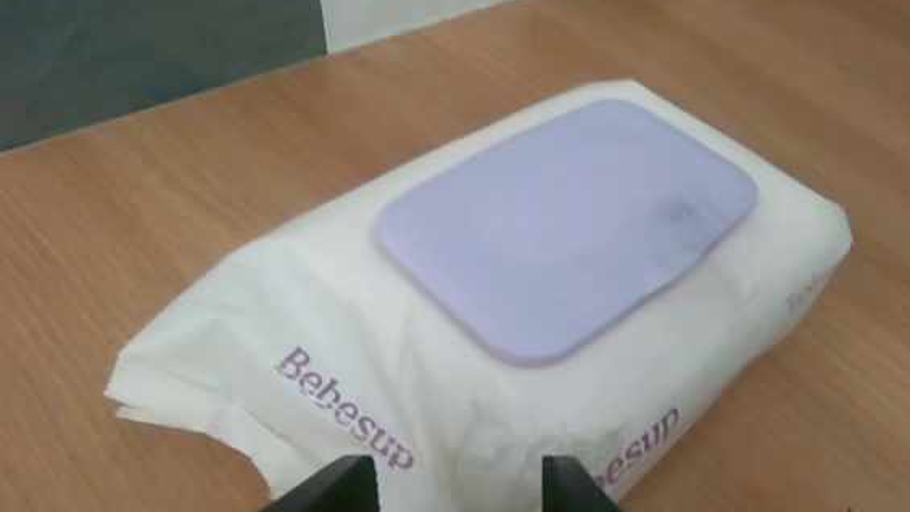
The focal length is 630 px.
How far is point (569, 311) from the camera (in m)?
0.153
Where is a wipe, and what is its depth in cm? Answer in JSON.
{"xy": [306, 355], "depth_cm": 15.8}
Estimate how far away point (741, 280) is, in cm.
17.9
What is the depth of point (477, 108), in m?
0.320
